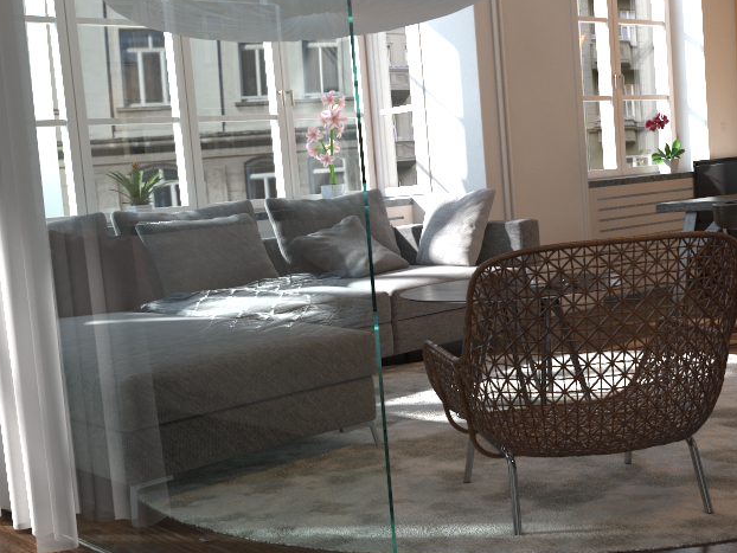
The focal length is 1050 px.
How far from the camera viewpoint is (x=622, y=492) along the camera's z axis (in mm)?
2833

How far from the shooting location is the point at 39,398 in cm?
251

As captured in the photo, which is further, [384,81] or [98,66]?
[384,81]

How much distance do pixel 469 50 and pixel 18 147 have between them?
4.07 meters

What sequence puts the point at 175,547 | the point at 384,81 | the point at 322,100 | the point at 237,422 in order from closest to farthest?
the point at 322,100 → the point at 237,422 → the point at 175,547 → the point at 384,81

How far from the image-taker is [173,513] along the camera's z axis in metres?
2.37

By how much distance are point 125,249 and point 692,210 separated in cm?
363

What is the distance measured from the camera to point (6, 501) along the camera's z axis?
9.73 feet

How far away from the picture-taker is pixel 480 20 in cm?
614

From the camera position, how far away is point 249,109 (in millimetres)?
1967

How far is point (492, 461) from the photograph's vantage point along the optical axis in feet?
10.6

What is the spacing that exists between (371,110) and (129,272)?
15.2 ft

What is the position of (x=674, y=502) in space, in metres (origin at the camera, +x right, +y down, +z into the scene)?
(0.78, 0.58, 2.71)

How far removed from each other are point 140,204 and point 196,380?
418mm

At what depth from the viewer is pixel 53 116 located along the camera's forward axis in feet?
8.49

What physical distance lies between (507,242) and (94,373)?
3348mm

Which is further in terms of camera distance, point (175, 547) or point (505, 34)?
point (505, 34)

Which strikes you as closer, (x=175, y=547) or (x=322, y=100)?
(x=322, y=100)

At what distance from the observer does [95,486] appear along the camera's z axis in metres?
2.66

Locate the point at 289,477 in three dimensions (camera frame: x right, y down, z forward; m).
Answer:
(-0.15, 0.39, 2.01)

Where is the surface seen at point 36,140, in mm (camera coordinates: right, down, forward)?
(-802, -329, 2504)

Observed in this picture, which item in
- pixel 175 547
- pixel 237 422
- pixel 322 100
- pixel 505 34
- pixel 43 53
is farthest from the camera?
pixel 505 34

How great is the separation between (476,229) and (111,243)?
3377 millimetres
